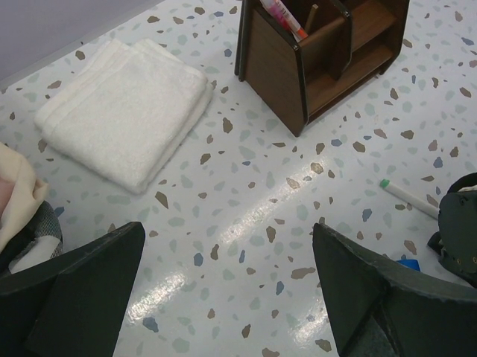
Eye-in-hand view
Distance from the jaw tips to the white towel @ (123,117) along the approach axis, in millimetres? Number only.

236

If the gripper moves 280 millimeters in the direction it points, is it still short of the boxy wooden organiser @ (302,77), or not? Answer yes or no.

No

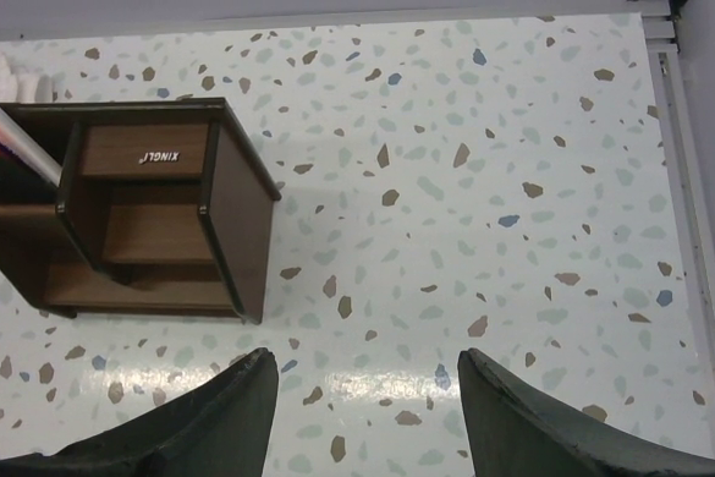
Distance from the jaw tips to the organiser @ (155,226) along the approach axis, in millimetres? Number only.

193

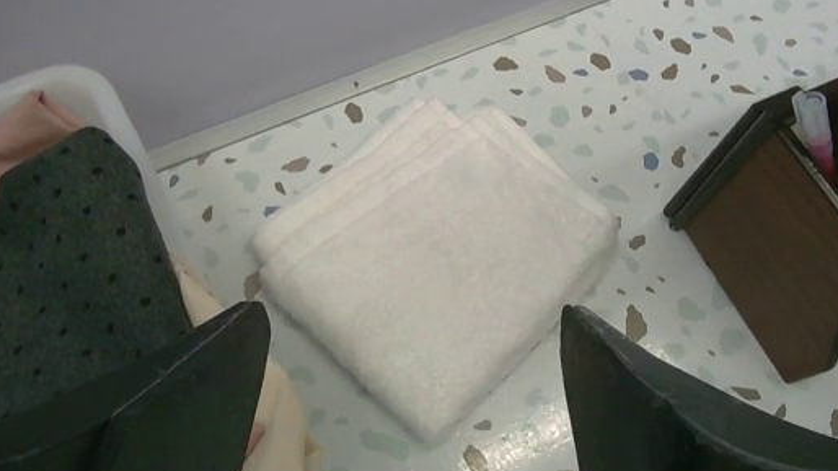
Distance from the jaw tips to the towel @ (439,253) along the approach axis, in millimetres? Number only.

171

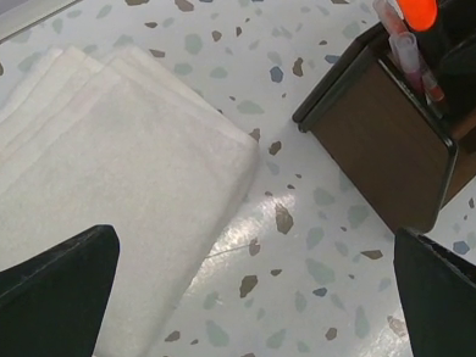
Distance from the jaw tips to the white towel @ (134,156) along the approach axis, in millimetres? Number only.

148

